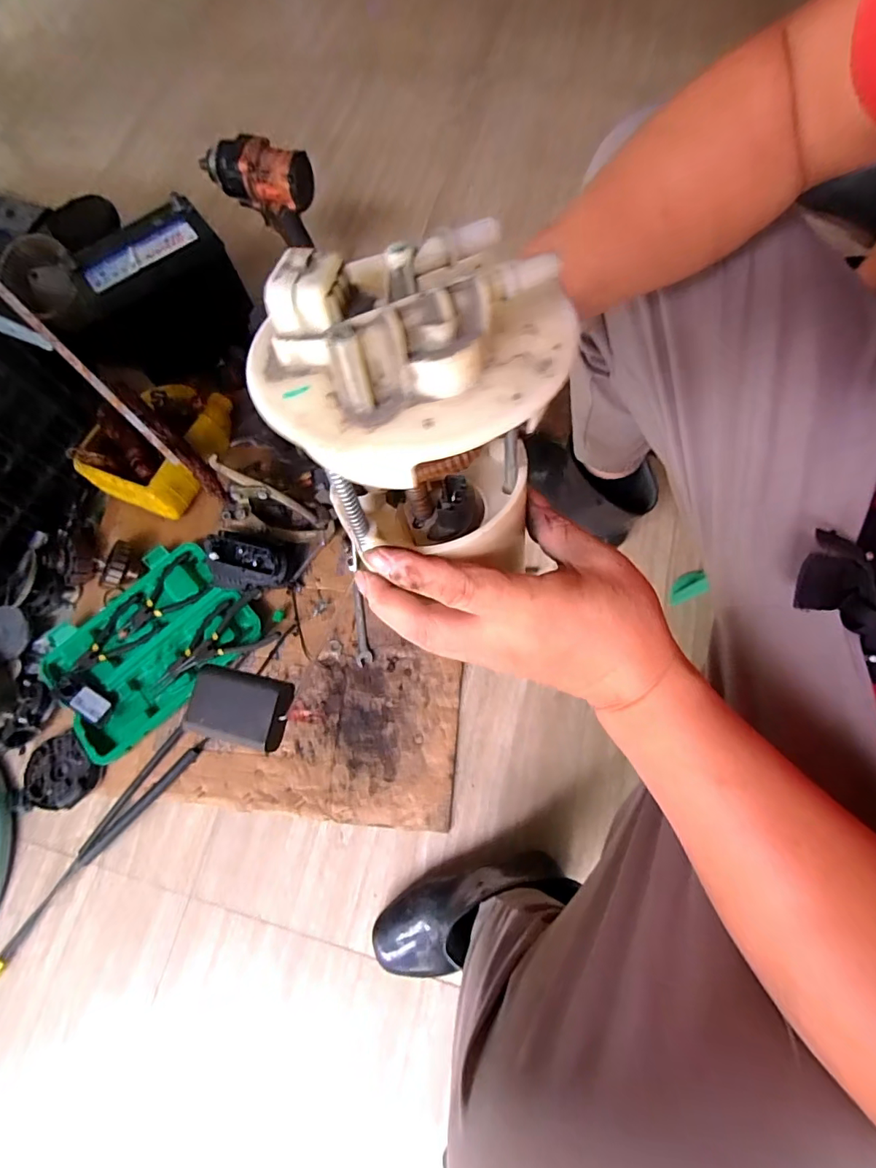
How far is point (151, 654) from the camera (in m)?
0.745
